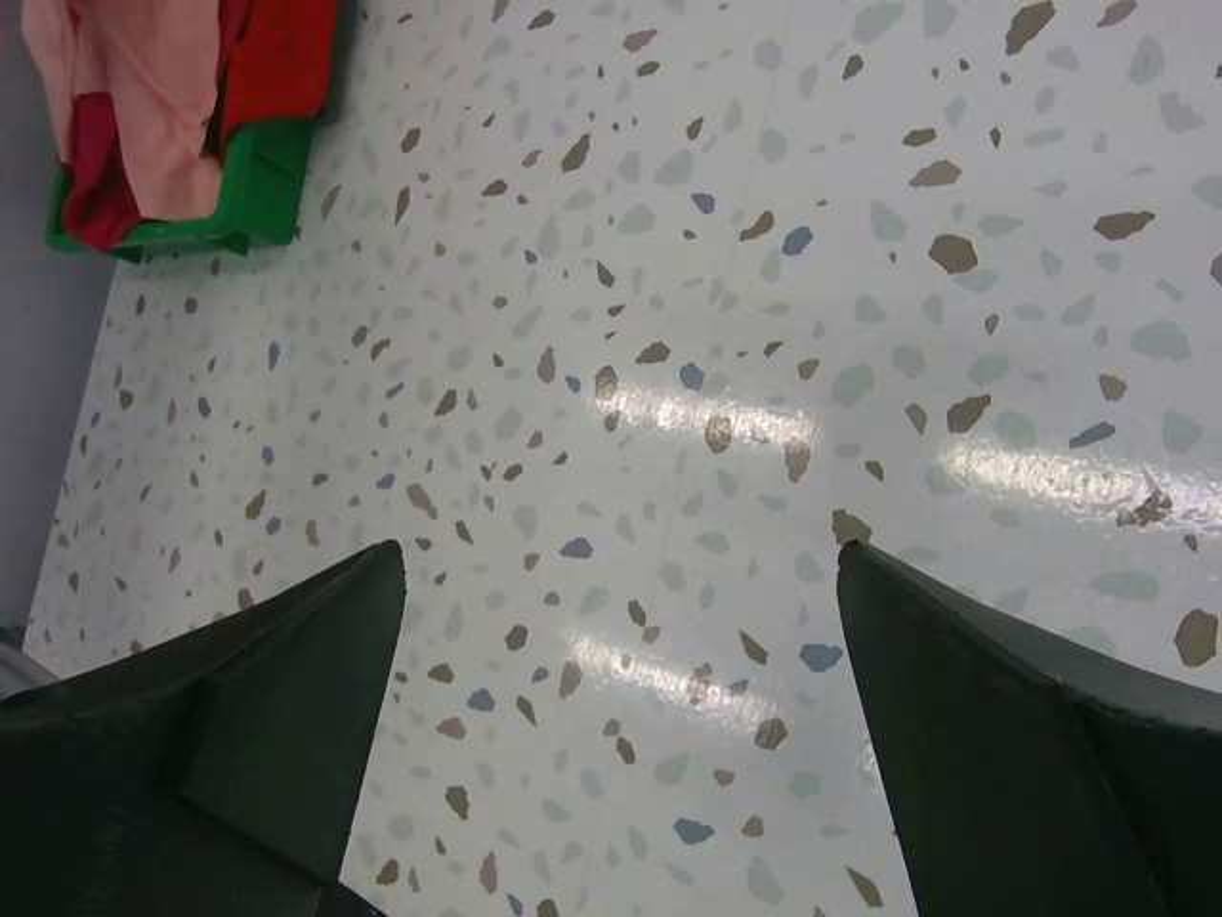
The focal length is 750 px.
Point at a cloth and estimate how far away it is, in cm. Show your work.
Location: (100, 209)
Opposite edges: (102, 94), (102, 251)
Size in pixels = 251 - 94 = 157 px
True size ~ 10.7 cm
Distance = focal length * true size / size in pixels = 750 * 10.7 / 157 = 51.1 cm
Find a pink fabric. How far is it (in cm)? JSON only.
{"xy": [149, 52], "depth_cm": 47.3}
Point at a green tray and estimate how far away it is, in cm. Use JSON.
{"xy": [270, 151], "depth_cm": 50.9}
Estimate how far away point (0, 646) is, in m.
0.664
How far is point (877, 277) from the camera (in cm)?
33.6
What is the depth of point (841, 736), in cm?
31.9
